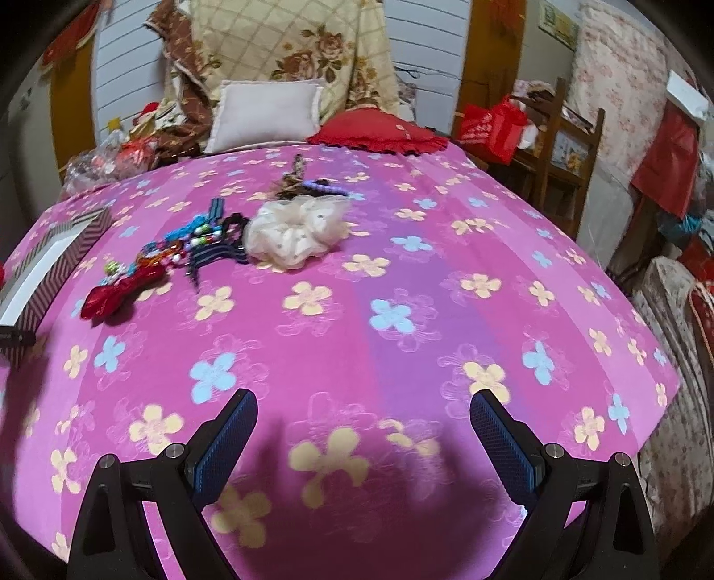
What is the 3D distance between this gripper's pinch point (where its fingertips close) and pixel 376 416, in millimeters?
43

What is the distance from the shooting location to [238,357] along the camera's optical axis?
183 mm

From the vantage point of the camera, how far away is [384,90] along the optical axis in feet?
2.631

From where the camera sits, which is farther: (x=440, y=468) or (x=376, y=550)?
(x=440, y=468)

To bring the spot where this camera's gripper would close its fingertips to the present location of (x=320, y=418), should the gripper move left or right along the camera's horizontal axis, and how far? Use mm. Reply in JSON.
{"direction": "left", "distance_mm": 25}

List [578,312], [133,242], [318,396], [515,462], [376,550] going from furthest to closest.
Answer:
[133,242]
[578,312]
[318,396]
[376,550]
[515,462]

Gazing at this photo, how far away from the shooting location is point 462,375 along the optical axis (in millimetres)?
187

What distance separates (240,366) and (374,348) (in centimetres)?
9.7

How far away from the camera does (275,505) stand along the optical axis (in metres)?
0.118

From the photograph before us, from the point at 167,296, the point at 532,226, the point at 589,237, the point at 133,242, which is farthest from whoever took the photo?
the point at 589,237

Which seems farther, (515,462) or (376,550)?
(376,550)

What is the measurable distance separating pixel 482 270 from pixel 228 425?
28.5 centimetres

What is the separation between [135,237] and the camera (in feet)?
0.961

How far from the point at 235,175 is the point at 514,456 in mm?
592

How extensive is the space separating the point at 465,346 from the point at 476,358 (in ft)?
0.045

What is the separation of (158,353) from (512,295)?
13.19 inches

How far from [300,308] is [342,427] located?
105 mm

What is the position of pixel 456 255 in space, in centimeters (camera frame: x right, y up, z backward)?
(11.1, 7.0, -29.8)

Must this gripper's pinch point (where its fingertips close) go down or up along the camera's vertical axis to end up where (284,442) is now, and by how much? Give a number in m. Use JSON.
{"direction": "down", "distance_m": 0.037}

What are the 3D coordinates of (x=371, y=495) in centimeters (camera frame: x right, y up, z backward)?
(0.7, -9.8, -12.8)

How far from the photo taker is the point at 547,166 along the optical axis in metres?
0.800

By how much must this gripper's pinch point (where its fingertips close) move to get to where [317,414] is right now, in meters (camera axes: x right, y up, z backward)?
(-0.027, -0.024, -0.031)

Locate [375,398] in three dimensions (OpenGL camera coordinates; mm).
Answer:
(10, -53, -171)

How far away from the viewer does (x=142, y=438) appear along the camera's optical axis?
12.7 centimetres

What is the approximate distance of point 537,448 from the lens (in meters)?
0.067

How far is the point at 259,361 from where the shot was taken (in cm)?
18.3

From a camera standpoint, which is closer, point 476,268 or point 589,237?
point 476,268
